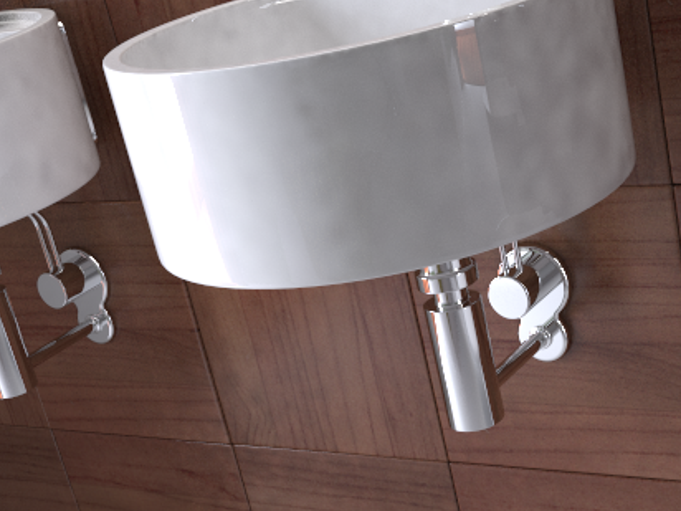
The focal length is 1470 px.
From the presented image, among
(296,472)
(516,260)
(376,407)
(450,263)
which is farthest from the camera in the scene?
(296,472)

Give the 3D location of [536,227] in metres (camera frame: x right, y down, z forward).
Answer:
(0.15, -0.02, 1.09)

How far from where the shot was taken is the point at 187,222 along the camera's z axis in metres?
1.14

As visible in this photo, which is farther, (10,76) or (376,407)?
(376,407)

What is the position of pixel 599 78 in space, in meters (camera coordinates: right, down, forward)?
(0.20, -0.13, 1.12)

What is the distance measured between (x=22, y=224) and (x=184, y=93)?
841 millimetres

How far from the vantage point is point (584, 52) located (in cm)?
111

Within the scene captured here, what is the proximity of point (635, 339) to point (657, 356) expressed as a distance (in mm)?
27

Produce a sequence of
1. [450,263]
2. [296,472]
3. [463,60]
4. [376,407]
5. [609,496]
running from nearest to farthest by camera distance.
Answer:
1. [463,60]
2. [450,263]
3. [609,496]
4. [376,407]
5. [296,472]

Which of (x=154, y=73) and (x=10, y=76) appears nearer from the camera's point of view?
(x=154, y=73)

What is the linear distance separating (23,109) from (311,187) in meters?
0.54

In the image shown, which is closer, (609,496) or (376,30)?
(376,30)

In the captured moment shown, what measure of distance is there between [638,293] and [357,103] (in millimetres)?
487

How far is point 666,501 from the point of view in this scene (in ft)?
4.87

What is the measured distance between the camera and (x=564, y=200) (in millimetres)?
1102

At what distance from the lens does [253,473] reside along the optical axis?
1.81m

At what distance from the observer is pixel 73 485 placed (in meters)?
2.02

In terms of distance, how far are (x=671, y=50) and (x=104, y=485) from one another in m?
1.04

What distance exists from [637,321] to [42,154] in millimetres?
619

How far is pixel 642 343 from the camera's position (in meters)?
1.43

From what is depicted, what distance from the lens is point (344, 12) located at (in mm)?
1386

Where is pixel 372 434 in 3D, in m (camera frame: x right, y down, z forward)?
(0.04, 0.21, 1.68)

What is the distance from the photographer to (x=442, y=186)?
1.06m
